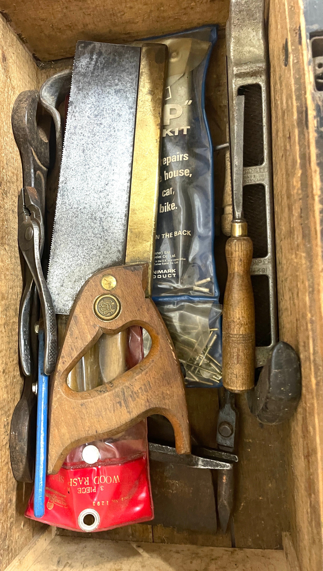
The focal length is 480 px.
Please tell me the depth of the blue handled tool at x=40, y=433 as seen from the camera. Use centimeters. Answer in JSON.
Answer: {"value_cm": 43.6}
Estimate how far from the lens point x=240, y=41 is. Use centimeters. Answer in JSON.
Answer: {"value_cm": 41.5}
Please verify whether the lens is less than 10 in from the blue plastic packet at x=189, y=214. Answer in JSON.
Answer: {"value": false}
